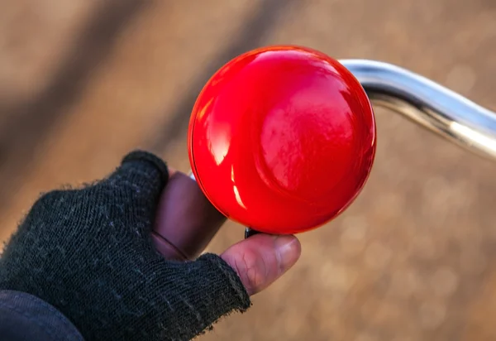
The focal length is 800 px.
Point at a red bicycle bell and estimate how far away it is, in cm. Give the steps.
Position in the image: (282, 140)
Opposite edges: (211, 201), (353, 77)
Size in pixels = √((353 - 211)² + (201 - 77)²) = 189 px
Real size ≈ 7.9 cm
Distance = focal length × real size / size in pixels = 800 × 7.9 / 189 = 33.4 cm
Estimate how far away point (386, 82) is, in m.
0.38
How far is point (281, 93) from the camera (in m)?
0.33
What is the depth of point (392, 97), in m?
0.39
